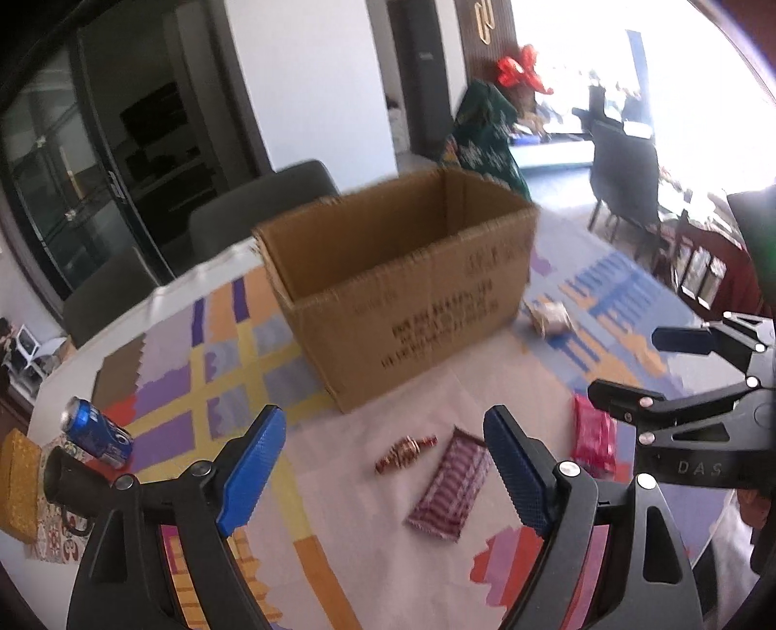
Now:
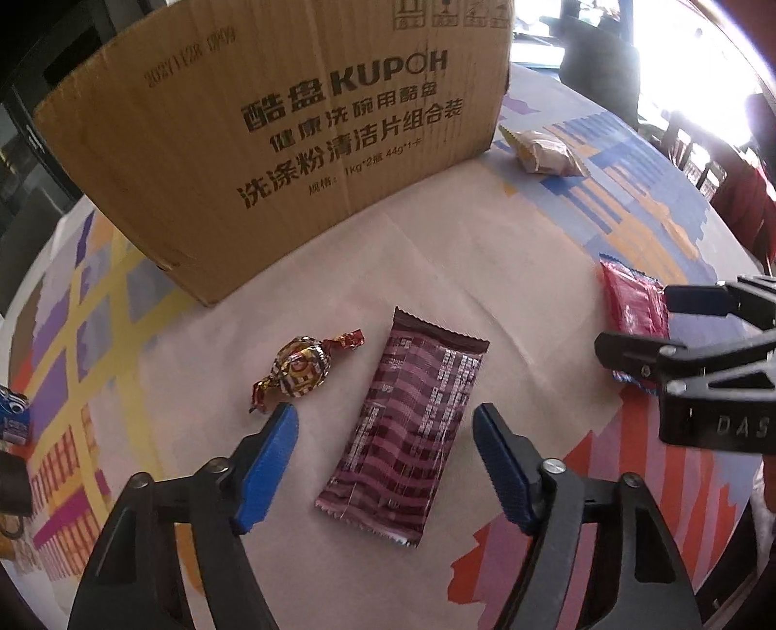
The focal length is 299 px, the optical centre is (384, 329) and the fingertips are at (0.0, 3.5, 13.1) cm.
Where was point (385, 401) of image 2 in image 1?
[446, 470]
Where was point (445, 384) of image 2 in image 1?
[477, 464]
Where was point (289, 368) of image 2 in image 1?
[403, 454]
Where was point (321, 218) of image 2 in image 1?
[414, 371]
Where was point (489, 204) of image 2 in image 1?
[510, 361]
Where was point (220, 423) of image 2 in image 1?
[352, 480]
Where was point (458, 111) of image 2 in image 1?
[496, 307]
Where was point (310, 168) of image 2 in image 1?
[415, 349]
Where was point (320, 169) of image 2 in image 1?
[420, 349]
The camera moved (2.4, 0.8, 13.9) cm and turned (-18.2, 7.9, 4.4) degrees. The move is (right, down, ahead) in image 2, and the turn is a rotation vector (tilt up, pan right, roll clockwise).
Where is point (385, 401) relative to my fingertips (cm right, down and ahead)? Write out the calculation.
In image 1: (446, 470)
Lens distortion: too large to triangulate
Estimated depth: about 12.3 cm
Right of the camera = (x - centre x) * depth / focal length = (385 - 384) * 12.3 / 299 = 0.0 cm
Down from the camera = (y - centre y) * depth / focal length = (401 - 329) * 12.3 / 299 = 3.0 cm
Offset = (right, down, depth) - fingertips = (0.0, 3.0, 12.3) - (0.0, 3.5, 13.1) = (0.0, -0.5, -0.8) cm
If I closed now, would that point be between the fingertips? yes
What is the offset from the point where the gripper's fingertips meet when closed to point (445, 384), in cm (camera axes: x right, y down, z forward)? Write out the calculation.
In image 1: (477, 464)
Lens distortion: too large to triangulate
Estimated depth: about 12.5 cm
Right of the camera = (x - centre x) * depth / focal length = (445 - 384) * 12.5 / 299 = 2.6 cm
Down from the camera = (y - centre y) * depth / focal length = (384 - 329) * 12.5 / 299 = 2.3 cm
Offset = (right, down, depth) - fingertips = (2.6, 2.3, 12.5) - (0.0, 3.5, 13.1) = (2.6, -1.2, -0.6) cm
If I closed now, would that point be between the fingertips? maybe
